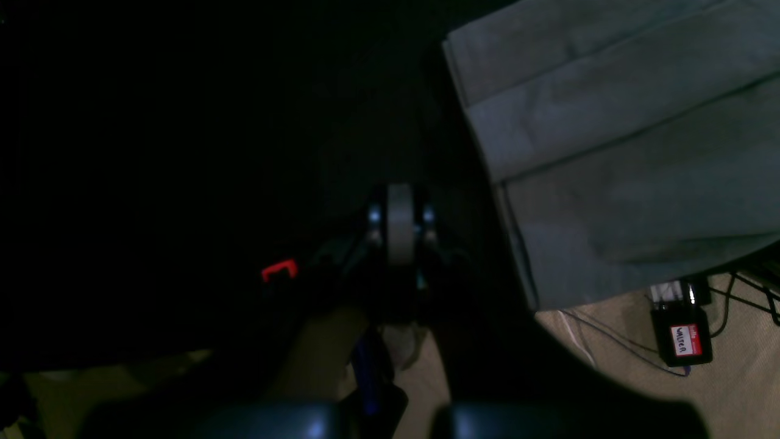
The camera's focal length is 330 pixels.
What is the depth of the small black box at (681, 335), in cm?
72.5
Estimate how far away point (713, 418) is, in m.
0.800
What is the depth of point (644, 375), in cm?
84.3
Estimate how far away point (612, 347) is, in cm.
85.9
